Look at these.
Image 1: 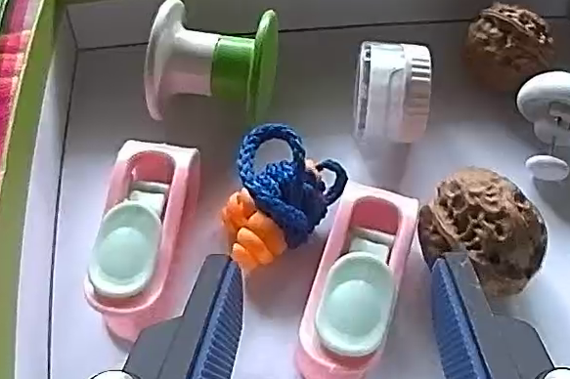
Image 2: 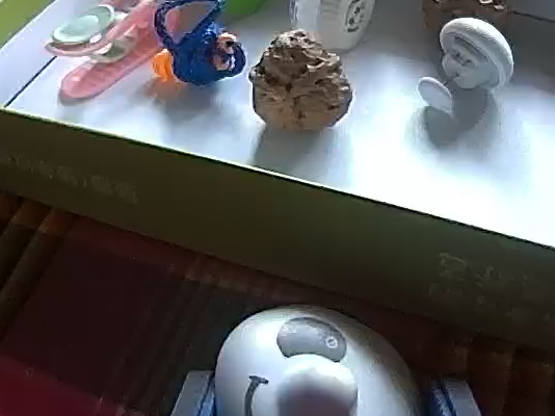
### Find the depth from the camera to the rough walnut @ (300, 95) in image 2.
Estimated at 16.6 cm.

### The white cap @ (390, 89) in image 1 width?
Around 1.9 cm across.

